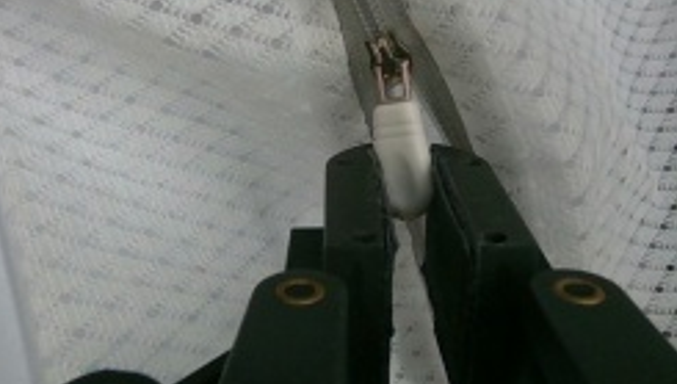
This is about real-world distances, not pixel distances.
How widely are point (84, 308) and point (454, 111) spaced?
0.088 meters

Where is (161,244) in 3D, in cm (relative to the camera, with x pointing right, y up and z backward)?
(-3.8, -1.1, -13.1)

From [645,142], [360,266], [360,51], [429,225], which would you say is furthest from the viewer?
[645,142]

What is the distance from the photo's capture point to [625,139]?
0.550ft

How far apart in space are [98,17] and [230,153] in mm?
43

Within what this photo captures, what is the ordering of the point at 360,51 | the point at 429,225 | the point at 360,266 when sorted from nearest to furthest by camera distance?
1. the point at 360,266
2. the point at 429,225
3. the point at 360,51

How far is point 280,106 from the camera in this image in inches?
5.33

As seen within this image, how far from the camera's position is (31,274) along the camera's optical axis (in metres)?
0.121

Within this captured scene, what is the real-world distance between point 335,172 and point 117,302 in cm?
6.0

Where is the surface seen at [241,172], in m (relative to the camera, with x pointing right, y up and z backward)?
(-0.023, 0.005, -0.141)

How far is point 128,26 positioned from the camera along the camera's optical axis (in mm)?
135

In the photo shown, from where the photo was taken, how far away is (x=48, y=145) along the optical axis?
0.127 metres

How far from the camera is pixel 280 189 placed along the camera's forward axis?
0.456ft

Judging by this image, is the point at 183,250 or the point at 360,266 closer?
the point at 360,266

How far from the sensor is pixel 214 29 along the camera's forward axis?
0.134m

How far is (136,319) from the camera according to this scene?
0.415 ft

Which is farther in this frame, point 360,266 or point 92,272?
point 92,272

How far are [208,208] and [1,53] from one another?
2.16 inches

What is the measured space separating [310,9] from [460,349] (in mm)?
78

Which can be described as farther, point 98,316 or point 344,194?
point 98,316

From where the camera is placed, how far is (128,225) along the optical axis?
129 millimetres

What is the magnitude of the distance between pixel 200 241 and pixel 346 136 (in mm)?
40

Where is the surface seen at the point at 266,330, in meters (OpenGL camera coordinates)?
(-0.008, -0.015, -0.065)
